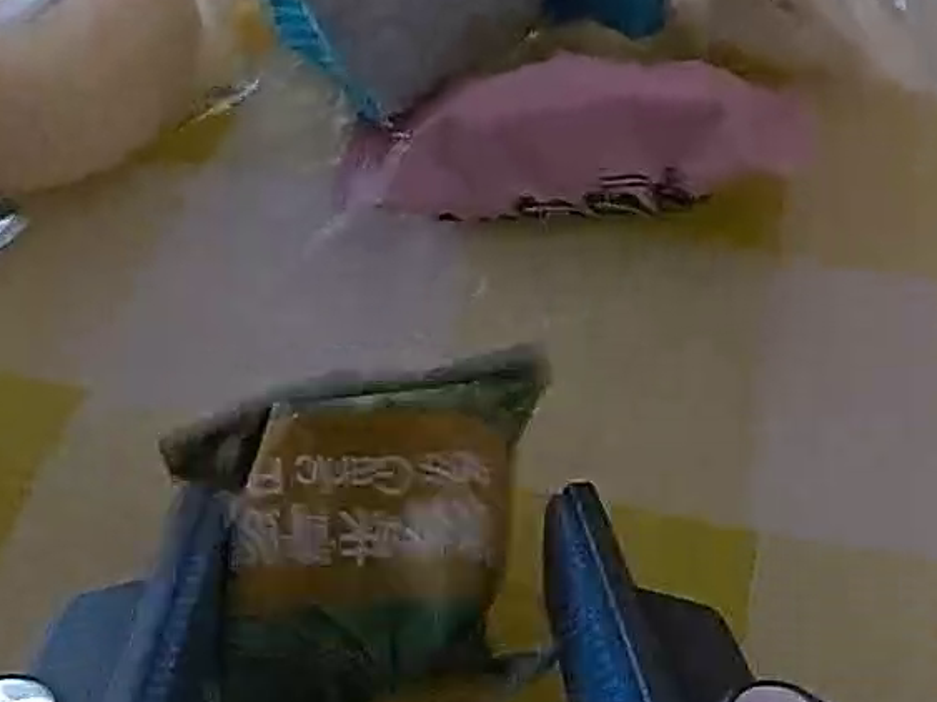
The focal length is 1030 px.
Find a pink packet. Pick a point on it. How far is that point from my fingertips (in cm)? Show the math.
Where the fingertips would meet: at (390, 544), depth ≈ 12.9 cm
Pink packet: at (561, 137), depth ≈ 17.7 cm
Ahead = object depth - fingertip depth = 17.7 - 12.9 = 4.8 cm
Right of the fingertips ≈ 3.0 cm
Down from the fingertips ≈ -5.8 cm
Total distance = sqrt(ahead^2 + right^2 + down^2) = sqrt(4.8^2 + 3.0^2 + (-5.8)^2) = 8.1 cm
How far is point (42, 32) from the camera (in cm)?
17.6
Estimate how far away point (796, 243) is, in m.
0.179
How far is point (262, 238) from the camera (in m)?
0.191
